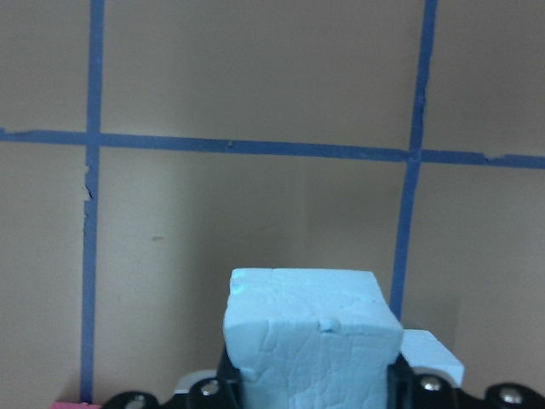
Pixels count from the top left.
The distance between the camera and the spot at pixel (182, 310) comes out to 31cm.
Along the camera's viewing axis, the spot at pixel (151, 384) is 31cm out.
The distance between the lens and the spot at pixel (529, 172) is 31cm.
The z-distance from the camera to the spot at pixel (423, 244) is 31cm.
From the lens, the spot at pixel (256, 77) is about 29cm away.
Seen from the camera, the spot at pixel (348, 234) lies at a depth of 31cm.
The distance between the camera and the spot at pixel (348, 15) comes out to 29cm.
